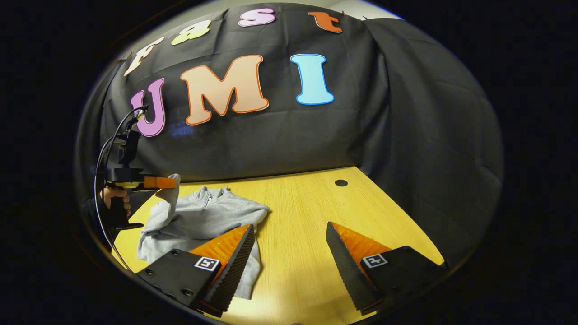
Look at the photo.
Query: Please tell me the depth of the spot at pixel column 304, row 96 as seen from the camera.
Result: 55.7cm
Query: Please tell me the depth of the spot at pixel column 194, row 181 as seen from the camera.
Result: 67.1cm
Query: What's the distance to the spot at pixel column 326, row 272 from the camera position?
Result: 22.1cm
Query: how far is the spot at pixel column 311, row 201 from the spot at pixel column 240, row 143 in real life
Result: 40.4cm
Query: Let me know the depth of the spot at pixel column 311, row 201.
Result: 47.6cm
